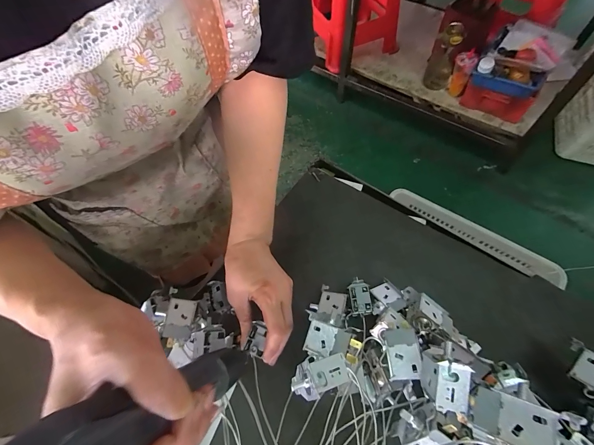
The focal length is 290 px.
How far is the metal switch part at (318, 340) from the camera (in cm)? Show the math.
Endpoints: (325, 323), (315, 354)
Physical size ~ 3.3 cm
Size in pixels = sqrt((325 - 315)**2 + (354 - 323)**2) = 33 px
Distance = focal length * physical size / size in pixels = 290 * 3.3 / 33 = 29.0 cm
